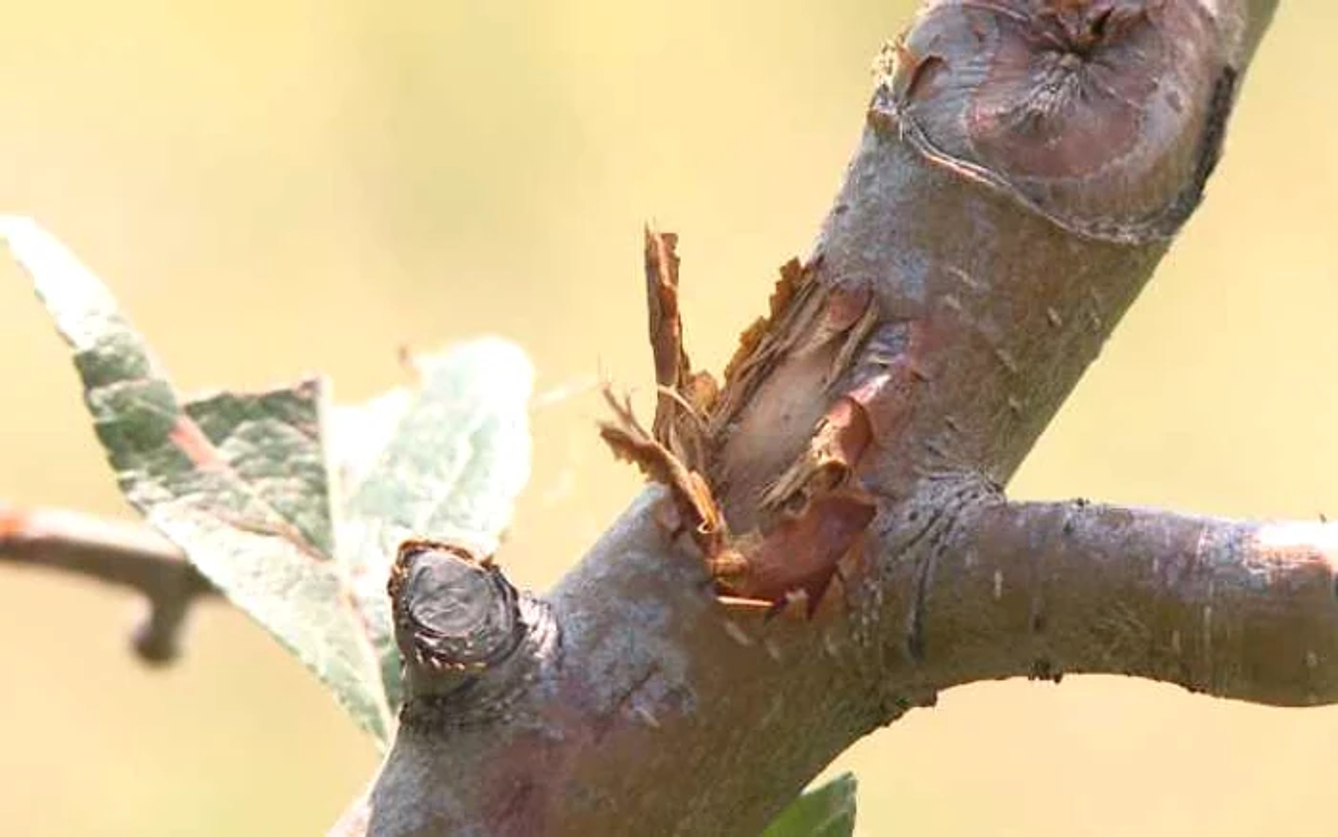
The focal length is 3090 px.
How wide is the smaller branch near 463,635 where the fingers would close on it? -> approximately 1.2 cm
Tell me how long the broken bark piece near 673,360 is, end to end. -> approximately 2.0 cm
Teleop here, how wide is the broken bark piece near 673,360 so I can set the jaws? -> approximately 0.4 cm
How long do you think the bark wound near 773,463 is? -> approximately 3.2 cm
